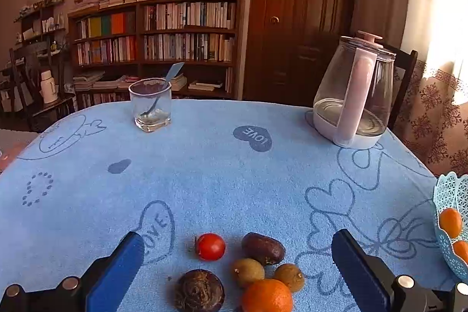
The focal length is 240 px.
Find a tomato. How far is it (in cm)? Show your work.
Pixel: (210, 246)
Opposite edges: (210, 232), (210, 261)
Span in pixels = 261 - 232 = 29 px
True span ≈ 2.6 cm
Depth = focal length × true span / span in pixels = 240 × 2.6 / 29 = 21.5 cm
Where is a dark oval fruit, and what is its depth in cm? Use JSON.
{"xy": [263, 248], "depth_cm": 19.1}
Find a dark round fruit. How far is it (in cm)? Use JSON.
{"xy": [200, 294], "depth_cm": 15.8}
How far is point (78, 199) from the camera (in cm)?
23.9
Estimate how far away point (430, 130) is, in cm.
85.4
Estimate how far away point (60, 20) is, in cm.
164.9
